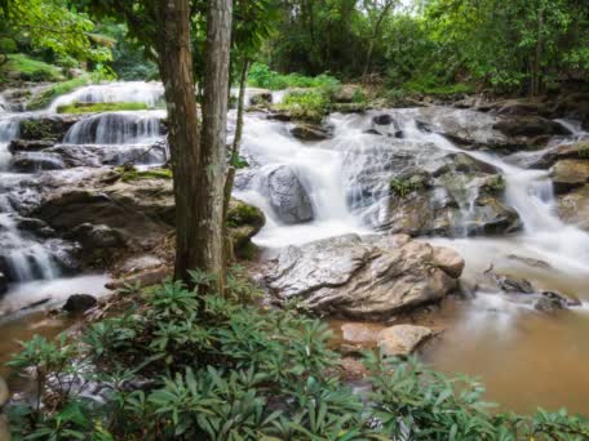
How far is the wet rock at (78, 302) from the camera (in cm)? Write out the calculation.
Edges: (64, 303), (97, 303)
Physical span ~ 35.3 cm
Span in the image = 97 - 64 = 33 px
Focal length ~ 400 px
Depth = focal length * physical span / span in the image = 400 * 35.3 / 33 = 427.9 cm
